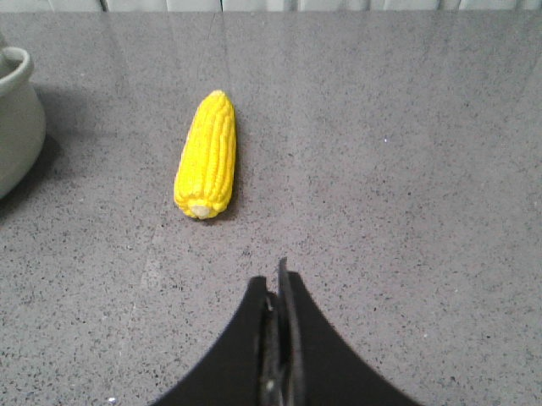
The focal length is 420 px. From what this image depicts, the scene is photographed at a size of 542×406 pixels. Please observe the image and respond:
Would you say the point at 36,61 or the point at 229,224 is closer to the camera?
the point at 229,224

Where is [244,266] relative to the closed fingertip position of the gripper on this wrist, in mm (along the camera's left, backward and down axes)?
(23, -237, 30)

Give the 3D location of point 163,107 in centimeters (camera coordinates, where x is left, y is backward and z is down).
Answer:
(12.8, -51.3, -10.5)

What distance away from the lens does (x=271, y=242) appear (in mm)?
370

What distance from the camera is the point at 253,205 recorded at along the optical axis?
399 millimetres

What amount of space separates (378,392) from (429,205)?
0.359 metres

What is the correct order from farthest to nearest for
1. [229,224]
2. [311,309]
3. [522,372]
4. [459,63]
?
[459,63]
[229,224]
[522,372]
[311,309]

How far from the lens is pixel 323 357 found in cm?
7.4

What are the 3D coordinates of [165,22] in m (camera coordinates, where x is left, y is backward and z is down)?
(0.165, -0.673, -0.274)

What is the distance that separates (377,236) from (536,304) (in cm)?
12.9

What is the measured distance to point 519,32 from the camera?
62.3 cm

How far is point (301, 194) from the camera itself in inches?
16.08

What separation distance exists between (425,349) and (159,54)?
509 millimetres

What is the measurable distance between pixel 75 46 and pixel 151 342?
1.614ft

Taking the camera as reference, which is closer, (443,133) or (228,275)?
(228,275)

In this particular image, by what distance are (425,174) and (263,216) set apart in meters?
0.172

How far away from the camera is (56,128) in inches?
19.15

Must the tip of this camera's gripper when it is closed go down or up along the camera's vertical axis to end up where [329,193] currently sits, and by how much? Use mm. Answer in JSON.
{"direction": "up", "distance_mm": 32}

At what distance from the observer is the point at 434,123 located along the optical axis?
48.1 cm

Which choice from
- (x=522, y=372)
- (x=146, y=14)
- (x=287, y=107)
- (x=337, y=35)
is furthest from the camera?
(x=146, y=14)

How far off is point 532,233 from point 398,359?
0.179m

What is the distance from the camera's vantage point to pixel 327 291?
0.335 meters

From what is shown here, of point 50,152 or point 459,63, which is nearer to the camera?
point 50,152

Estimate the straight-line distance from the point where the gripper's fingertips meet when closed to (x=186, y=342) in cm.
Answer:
21.7

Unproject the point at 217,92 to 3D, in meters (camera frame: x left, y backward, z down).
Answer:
(0.057, -0.468, -0.113)

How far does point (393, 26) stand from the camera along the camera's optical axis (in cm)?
64.7

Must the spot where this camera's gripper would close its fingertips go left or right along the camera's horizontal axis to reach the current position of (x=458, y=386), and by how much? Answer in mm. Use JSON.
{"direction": "right", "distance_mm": 125}
